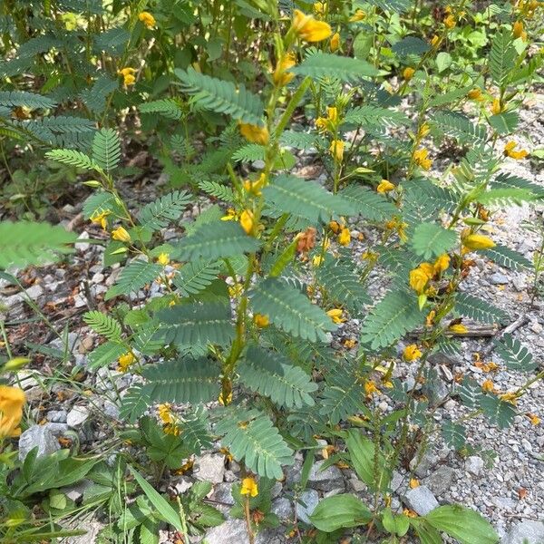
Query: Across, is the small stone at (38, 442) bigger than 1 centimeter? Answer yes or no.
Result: yes
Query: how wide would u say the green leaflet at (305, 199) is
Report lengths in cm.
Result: approx. 2.2 centimeters
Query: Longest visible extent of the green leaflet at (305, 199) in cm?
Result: approx. 5.7 centimeters
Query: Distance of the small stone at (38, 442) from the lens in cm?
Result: approx. 73.2 centimeters
